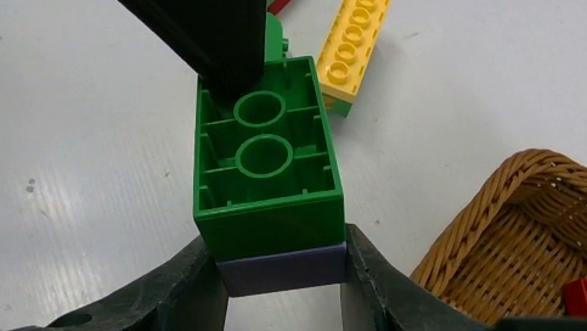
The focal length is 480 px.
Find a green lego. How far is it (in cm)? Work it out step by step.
Pixel: (266, 184)
Edge pixels: (250, 93), (275, 253)
Size in the image = √((275 − 250)² + (253 − 93)²) = 162 px
Actual size ≈ 4.0 cm
Distance from the camera = focal length × actual size ÷ size in the image = 480 × 4.0 ÷ 162 = 11.9 cm
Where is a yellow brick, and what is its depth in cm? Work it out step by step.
Pixel: (350, 40)
Edge pixels: (331, 31), (374, 46)
Size in the image = √((374 − 331)² + (46 − 31)²) = 46 px
Actual size ≈ 3.0 cm
Distance from the camera = focal length × actual size ÷ size in the image = 480 × 3.0 ÷ 46 = 31.3 cm
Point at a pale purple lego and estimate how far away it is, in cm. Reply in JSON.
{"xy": [321, 265], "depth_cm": 12.4}
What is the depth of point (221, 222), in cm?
10.4
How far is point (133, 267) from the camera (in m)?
0.288
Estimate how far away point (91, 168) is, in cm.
30.8
